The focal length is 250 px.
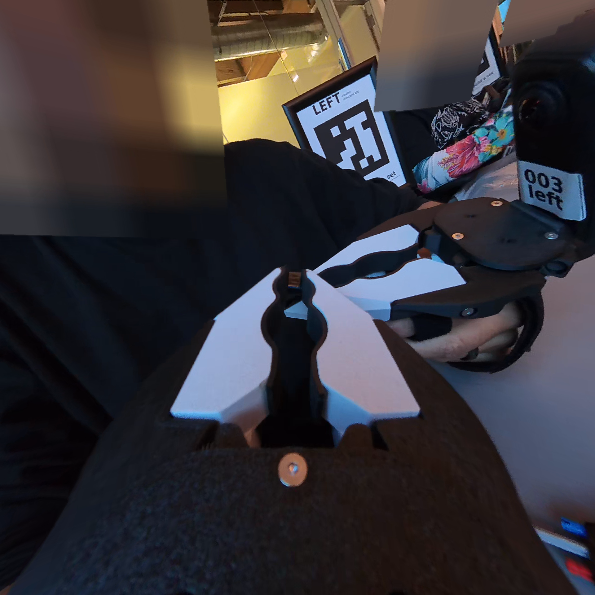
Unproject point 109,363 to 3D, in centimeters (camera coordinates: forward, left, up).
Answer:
(24.7, 18.6, -6.5)

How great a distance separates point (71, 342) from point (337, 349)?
0.926 ft

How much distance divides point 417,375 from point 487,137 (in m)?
0.819

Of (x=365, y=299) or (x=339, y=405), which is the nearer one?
(x=339, y=405)

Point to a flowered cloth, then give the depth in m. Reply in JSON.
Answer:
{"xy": [467, 151], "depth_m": 0.634}

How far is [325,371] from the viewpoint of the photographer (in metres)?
0.075

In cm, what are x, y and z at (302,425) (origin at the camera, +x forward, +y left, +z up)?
(25.9, -0.5, -13.3)

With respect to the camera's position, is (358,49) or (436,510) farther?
(358,49)

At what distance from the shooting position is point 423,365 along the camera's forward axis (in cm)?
7.6

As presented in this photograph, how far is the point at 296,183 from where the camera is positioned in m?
0.352

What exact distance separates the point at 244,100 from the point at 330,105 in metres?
2.052

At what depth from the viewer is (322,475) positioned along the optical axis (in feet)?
0.160

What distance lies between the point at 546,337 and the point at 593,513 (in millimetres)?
130

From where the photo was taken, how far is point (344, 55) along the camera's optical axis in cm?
67.1

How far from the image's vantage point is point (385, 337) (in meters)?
0.087

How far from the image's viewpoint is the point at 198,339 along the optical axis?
8.6 cm

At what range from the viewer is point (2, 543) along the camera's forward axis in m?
0.203

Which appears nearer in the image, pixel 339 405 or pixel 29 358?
pixel 339 405
